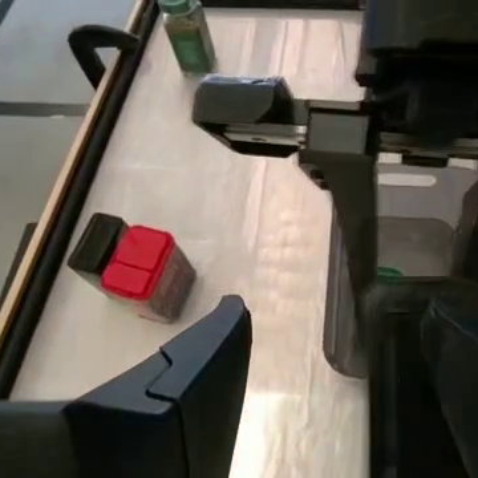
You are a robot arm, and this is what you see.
State whether the red-topped spice at 140,267 appears left or right of the gripper.
Left.
What is the forward (approach-axis) distance from the jaw tips to the red-topped spice at 140,267?
0.241 meters.
